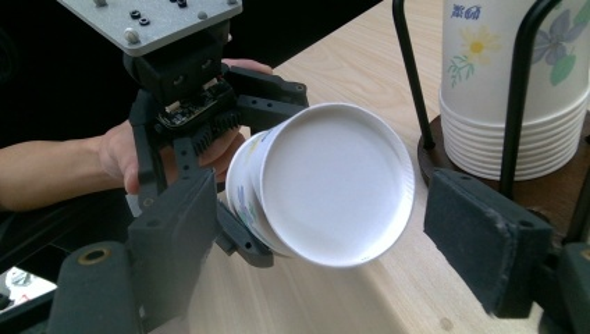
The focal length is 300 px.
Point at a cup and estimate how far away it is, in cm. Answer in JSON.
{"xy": [320, 181], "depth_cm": 10.1}
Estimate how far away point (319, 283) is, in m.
0.20
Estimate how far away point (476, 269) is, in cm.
7.6
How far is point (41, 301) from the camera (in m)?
0.06
